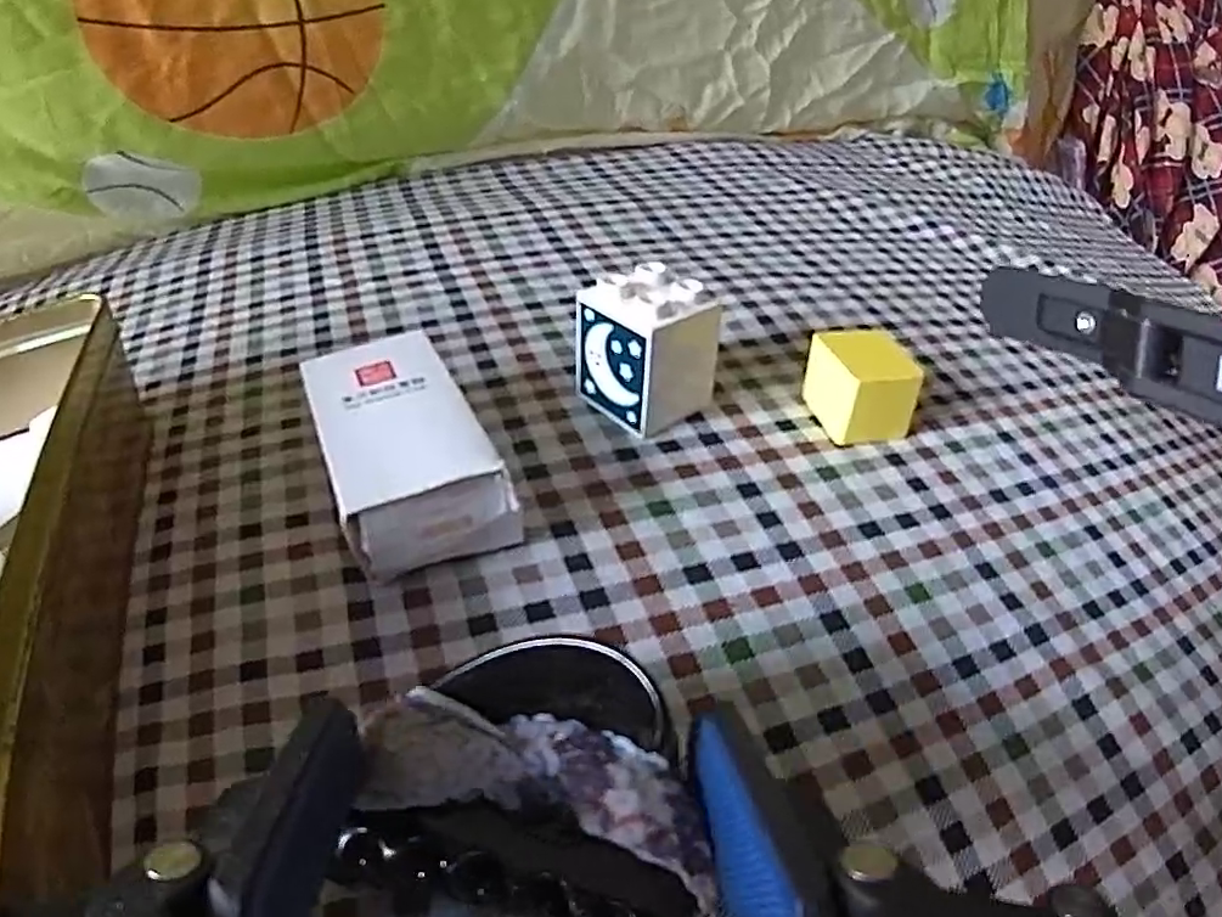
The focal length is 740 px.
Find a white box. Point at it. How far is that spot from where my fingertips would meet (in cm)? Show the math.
Where the fingertips would meet: pixel (519, 723), depth ~ 13.1 cm
White box: pixel (423, 491), depth ~ 16.8 cm
Ahead = object depth - fingertip depth = 16.8 - 13.1 = 3.7 cm
Right of the fingertips ~ -2.2 cm
Down from the fingertips ~ -4.3 cm
Total distance = sqrt(ahead**2 + right**2 + down**2) = sqrt(3.7**2 + (-2.2)**2 + (-4.3)**2) = 6.1 cm
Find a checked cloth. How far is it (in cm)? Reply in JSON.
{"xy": [1018, 629], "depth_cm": 16.1}
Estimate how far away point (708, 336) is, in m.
0.210
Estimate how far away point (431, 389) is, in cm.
19.8
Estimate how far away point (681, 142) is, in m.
0.424
